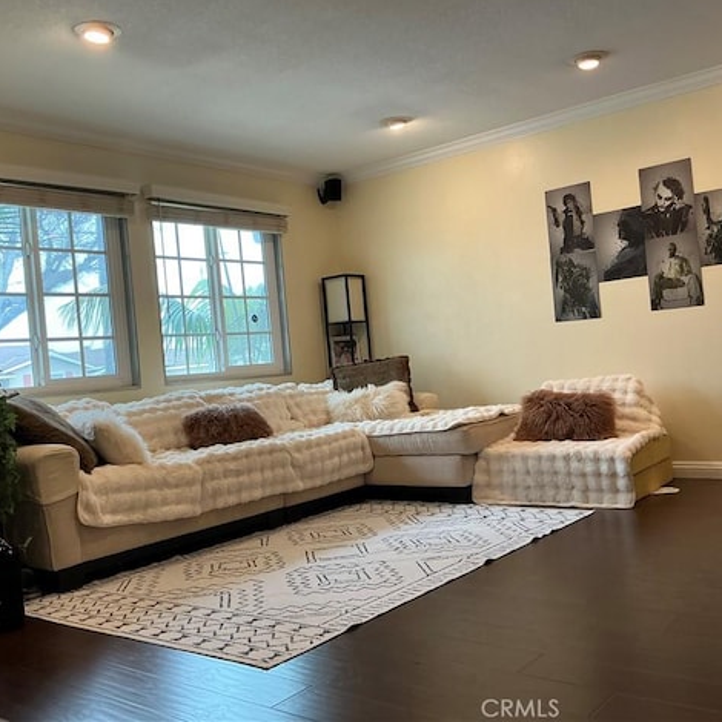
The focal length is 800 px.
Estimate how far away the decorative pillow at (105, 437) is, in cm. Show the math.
Edge pixels: (70, 415), (150, 461)
Real size ≈ 43.1 cm
Size in the image = √((150 - 70)² + (461 - 415)²) = 92 px
Distance from the camera = focal length × real size / size in the image = 800 × 43.1 / 92 = 374.8 cm
